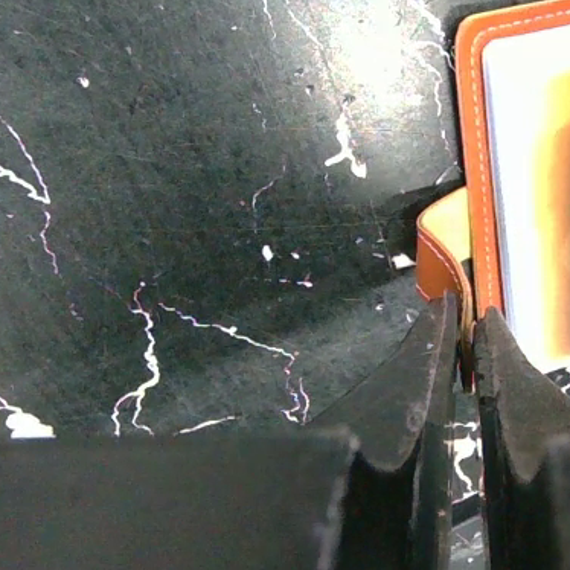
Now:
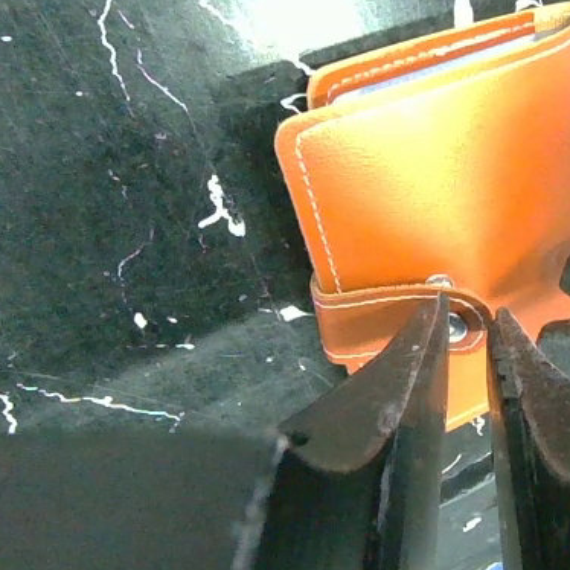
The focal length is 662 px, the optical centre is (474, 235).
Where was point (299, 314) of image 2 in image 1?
[409, 263]
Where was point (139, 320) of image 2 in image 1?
[266, 253]
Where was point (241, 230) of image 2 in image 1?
[363, 172]
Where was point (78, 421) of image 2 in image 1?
[206, 347]
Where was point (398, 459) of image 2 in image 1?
on the gripper
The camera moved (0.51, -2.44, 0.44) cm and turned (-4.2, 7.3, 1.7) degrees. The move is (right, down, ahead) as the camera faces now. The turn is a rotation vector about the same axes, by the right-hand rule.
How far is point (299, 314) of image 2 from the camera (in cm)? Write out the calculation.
Match in image 1: (409, 263)
Lens distortion: small
Corrected for the turn = (409, 263) rotated by (4.2, -7.3, -1.7) degrees = (322, 218)
Shift in y = 218 - 314 = -96 px
Pixels from centre = 218 - 235 = -17 px
Depth = (focal length * move down - pixels from centre * move ahead) / shift = (662 * (-2.44) - (-17) * 0.44) / (-96) = (-1615.28 - (-7.48)) / (-96) = -1607.8 / (-96) = 16.7 cm
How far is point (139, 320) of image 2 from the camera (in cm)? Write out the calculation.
Match in image 1: (266, 253)
Lens distortion: small
Corrected for the turn = (266, 253) rotated by (4.2, -7.3, -1.7) degrees = (169, 212)
Shift in y = 212 - 320 = -108 px
Pixels from centre = 212 - 235 = -23 px
Depth = (focal length * move down - pixels from centre * move ahead) / shift = (662 * (-2.44) - (-23) * 0.44) / (-108) = (-1615.28 - (-10.12)) / (-108) = -1605.16 / (-108) = 14.9 cm
